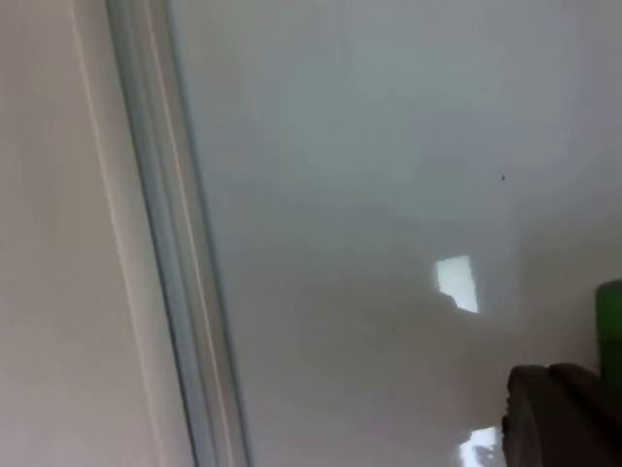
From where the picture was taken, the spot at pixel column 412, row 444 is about 0.131 m away.
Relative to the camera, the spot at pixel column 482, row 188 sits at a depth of 0.131 m.
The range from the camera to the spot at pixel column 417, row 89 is 0.128 m.
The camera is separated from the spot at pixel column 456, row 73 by 0.129 m.
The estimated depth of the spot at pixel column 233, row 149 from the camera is 0.123 m.
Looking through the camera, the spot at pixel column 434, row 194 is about 0.129 m away.
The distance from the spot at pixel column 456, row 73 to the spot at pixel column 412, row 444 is 0.081 m.
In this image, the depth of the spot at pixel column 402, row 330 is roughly 0.130 m.
